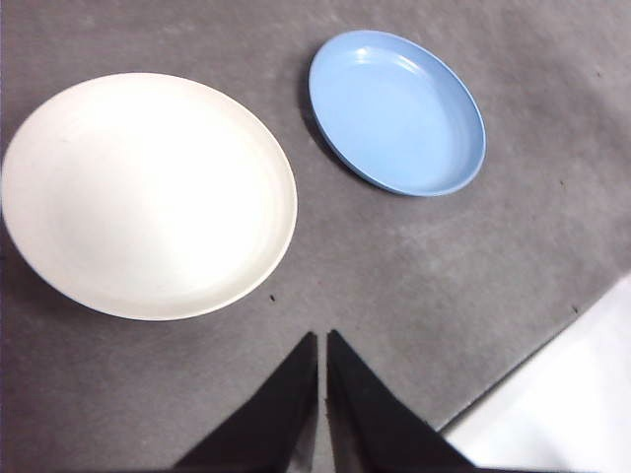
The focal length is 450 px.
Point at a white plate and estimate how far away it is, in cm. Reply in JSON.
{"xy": [149, 195], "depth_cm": 34.2}
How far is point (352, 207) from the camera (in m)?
0.416
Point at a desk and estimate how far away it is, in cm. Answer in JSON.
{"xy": [394, 286], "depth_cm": 39.9}
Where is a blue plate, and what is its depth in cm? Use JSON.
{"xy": [396, 110], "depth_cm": 48.3}
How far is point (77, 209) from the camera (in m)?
0.316
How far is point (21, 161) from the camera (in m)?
0.298
